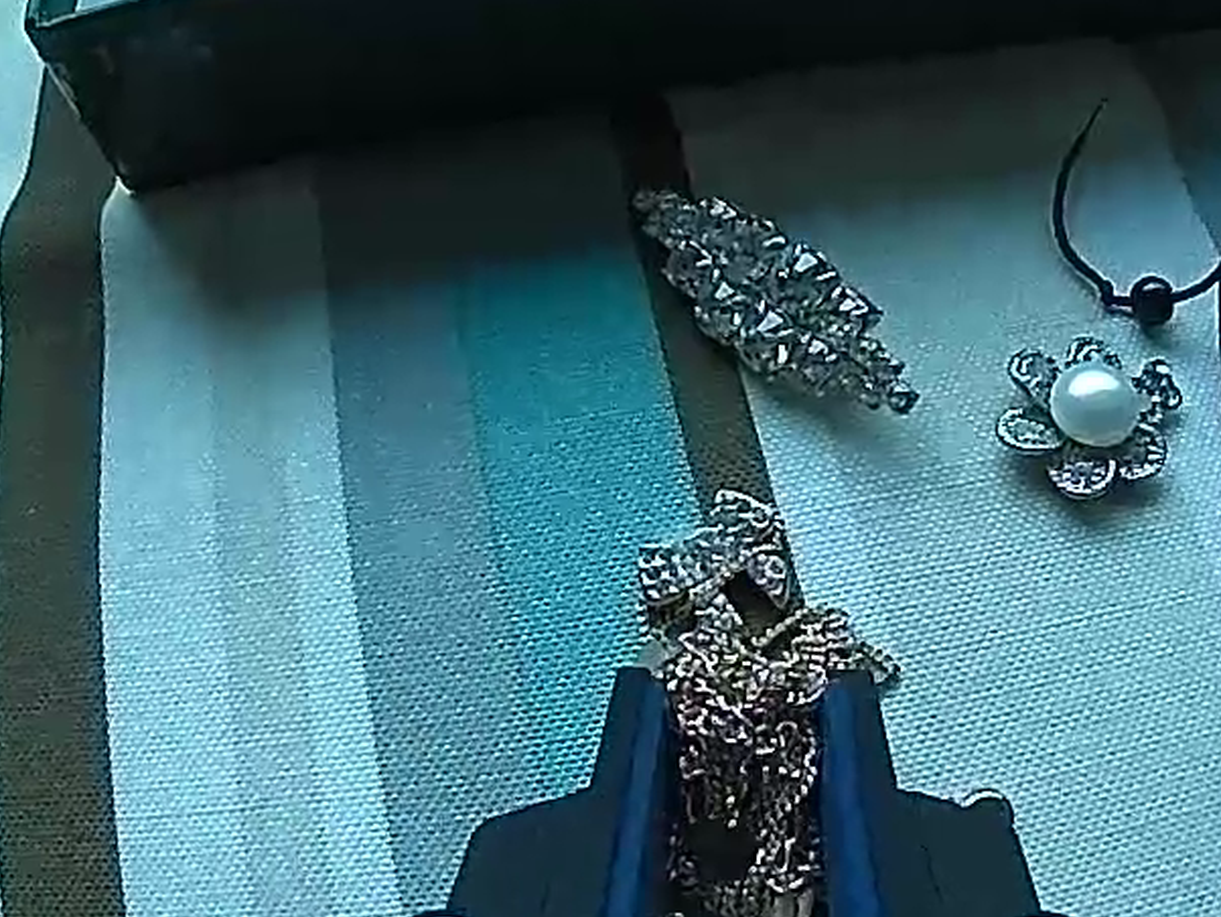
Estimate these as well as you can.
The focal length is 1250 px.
Would a coin placed midway between the pearl flower near (1088, 412) and the crystal brooch be on the left of the crystal brooch in the photo? no
Suppose the pearl flower near (1088, 412) and the crystal brooch switched positions. On which side of the crystal brooch would the pearl flower near (1088, 412) then be, right or left? left
